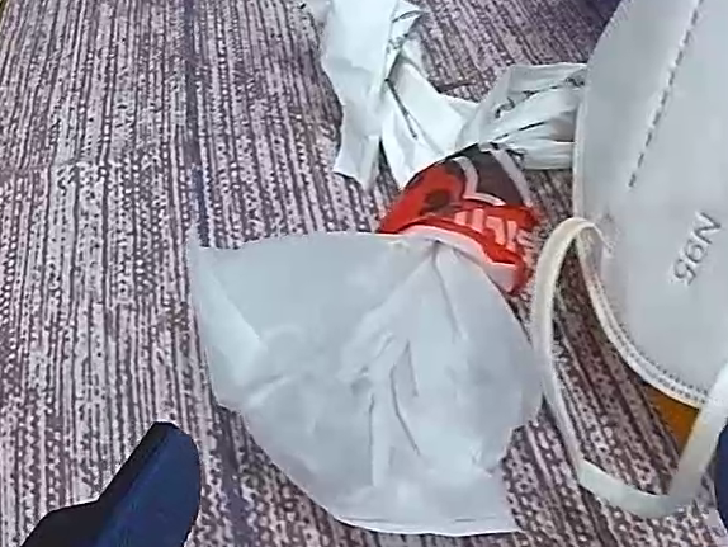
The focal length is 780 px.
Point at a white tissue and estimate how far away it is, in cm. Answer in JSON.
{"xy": [374, 362], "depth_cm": 15.1}
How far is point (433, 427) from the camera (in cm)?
15.2
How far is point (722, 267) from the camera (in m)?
0.149
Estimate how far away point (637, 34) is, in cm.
18.1
